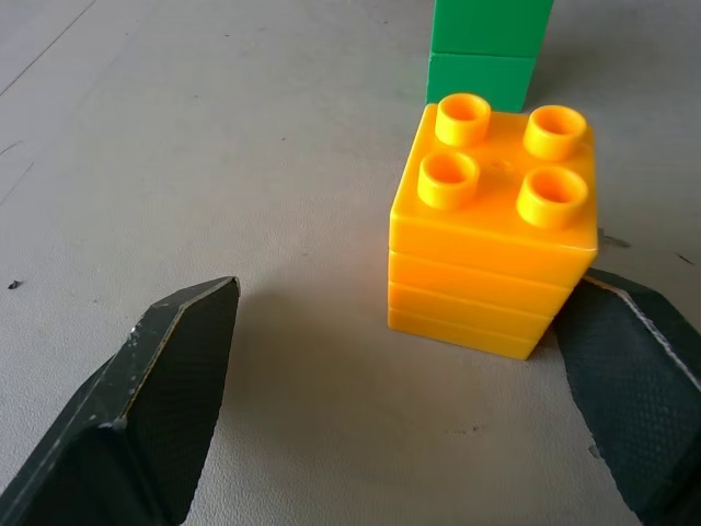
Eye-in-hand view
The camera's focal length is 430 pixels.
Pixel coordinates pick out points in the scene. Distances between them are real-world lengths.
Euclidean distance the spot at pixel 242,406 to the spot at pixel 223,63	0.129 m
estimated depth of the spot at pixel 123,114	0.147 m
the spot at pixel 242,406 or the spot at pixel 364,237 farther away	The spot at pixel 364,237
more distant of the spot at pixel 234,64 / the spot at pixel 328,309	The spot at pixel 234,64
